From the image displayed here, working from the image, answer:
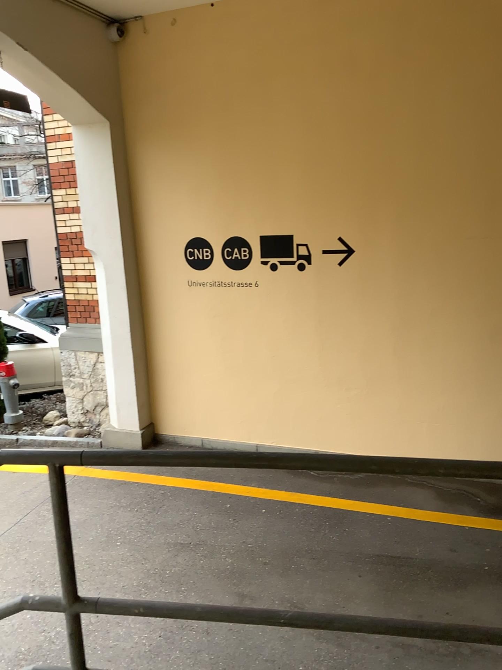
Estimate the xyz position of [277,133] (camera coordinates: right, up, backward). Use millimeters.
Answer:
(244, 1739, -4980)

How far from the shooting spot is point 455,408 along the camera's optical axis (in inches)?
193

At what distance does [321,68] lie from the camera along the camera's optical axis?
4.70 metres

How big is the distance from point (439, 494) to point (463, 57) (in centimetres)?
352

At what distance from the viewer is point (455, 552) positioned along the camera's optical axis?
3969 mm

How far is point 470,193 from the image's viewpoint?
14.8ft

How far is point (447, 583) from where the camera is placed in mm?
3641

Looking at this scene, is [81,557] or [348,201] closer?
[81,557]

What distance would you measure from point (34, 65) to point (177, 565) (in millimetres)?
3949

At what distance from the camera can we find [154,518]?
4.59m

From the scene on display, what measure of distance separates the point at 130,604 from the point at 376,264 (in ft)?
12.8

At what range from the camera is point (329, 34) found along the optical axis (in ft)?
15.2

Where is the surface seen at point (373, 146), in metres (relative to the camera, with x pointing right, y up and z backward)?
(1.05, 1.53, -4.68)

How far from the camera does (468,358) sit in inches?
188

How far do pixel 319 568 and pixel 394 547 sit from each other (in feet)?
2.02

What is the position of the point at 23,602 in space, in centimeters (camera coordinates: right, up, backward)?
(-61, -74, -149)

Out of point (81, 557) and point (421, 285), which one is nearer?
point (81, 557)

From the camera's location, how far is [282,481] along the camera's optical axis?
4.85 meters

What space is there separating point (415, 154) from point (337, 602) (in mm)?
3438

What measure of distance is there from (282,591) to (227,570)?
0.44m
